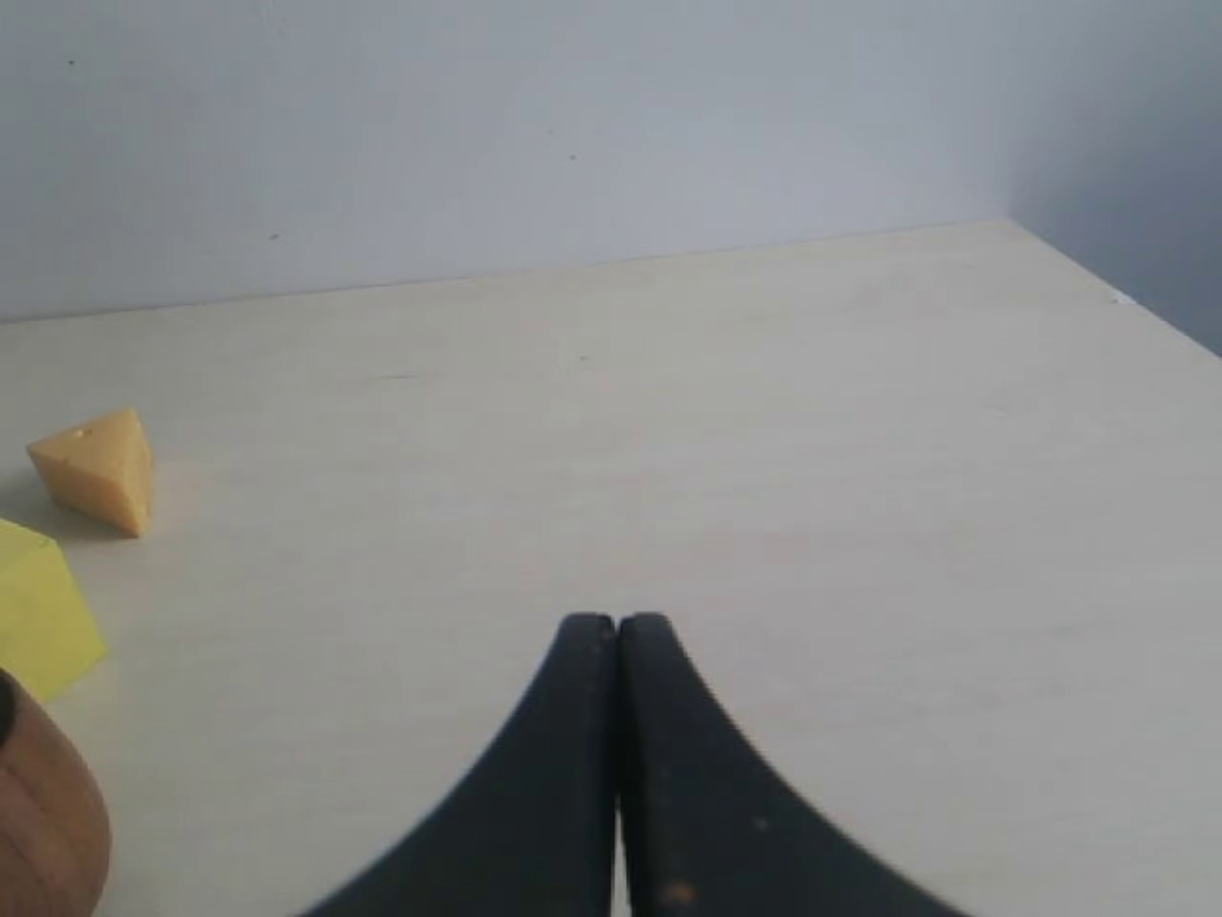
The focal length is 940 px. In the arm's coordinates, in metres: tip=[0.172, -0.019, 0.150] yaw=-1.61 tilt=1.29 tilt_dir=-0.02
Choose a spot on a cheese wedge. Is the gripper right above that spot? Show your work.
Cheese wedge: pixel (96, 469)
Where the gripper would land: below the picture
Offset right in the picture ≈ -0.231 m
Offset up in the picture ≈ 0.245 m
Picture right, in the arm's axes = (cos(yaw), sin(yaw)) = (cos(-1.61), sin(-1.61)) = (-0.039, -0.999)
Picture up, in the arm's axes = (-sin(yaw), cos(yaw)) = (0.999, -0.039)
Move = offset right × picture right + offset up × picture up = -0.231 × (-0.039, -0.999) + 0.245 × (0.999, -0.039) = (0.254, 0.221) m
New position = tip + move = (0.172, -0.019) + (0.254, 0.221) = (0.426, 0.202) m
Distance to move = √(0.254² + 0.221²) = 0.337 m
Lined up (within 0.02 m)? 0.337 ≥ 0.02, so no
